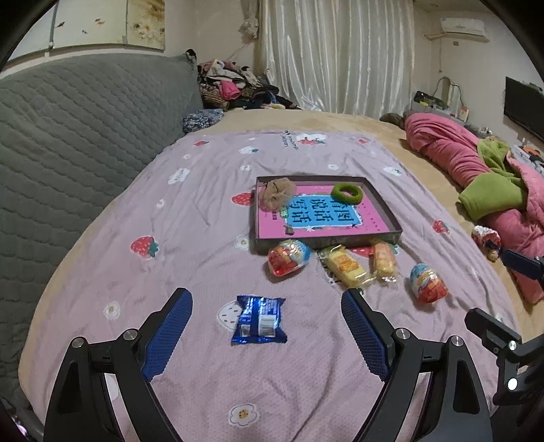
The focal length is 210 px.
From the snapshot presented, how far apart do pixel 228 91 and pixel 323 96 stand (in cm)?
136.5

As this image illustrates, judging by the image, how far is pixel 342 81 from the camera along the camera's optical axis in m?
2.059

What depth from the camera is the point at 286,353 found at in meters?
0.241

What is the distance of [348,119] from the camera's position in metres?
1.279

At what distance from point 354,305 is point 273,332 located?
186mm

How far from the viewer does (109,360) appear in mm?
53

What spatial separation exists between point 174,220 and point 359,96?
9.507 feet

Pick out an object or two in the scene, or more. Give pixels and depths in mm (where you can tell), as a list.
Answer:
- grey quilted headboard (68, 135)
- shallow dark box (384, 211): 453 mm
- blue wrapper (259, 320): 261 mm
- green ring (346, 193)
- tan scrunchie (277, 193): 472 mm

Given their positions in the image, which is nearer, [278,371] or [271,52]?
[278,371]

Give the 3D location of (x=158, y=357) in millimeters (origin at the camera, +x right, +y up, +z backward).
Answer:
(-46, -52, -68)

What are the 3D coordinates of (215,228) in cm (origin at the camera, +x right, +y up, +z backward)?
(-11.1, 1.0, -43.0)

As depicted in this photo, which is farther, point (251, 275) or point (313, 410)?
point (251, 275)

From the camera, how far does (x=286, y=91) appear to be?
2.107m

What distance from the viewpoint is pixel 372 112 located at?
2348 mm

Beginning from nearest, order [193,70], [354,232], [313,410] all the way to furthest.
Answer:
[313,410], [354,232], [193,70]

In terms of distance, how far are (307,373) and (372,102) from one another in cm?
316.8

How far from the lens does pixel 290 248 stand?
13.17 inches

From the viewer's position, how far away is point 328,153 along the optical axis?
0.711 meters
